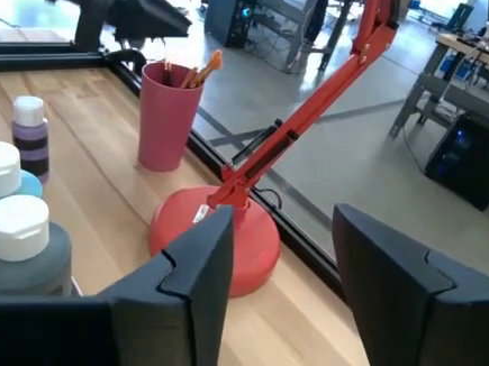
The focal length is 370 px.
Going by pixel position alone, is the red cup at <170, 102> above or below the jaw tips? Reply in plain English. In the image, the red cup at <170, 102> is above the jaw tips.
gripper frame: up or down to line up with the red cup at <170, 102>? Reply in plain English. In the tool frame, pointing straight at the red cup at <170, 102> requires the gripper to move down.
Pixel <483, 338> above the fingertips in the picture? No.
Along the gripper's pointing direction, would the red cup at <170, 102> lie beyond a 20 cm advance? yes
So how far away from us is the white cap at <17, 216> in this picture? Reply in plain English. Measured from the camera, the white cap at <17, 216> is 18 cm away.
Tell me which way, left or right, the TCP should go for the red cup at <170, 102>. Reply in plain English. To reach the red cup at <170, 102>, the hand has to go left.
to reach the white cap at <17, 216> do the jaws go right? no
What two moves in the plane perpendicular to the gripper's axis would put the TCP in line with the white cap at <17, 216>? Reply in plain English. The sideways and vertical offset from the gripper's axis to the white cap at <17, 216> is 13 cm to the left and 3 cm down.
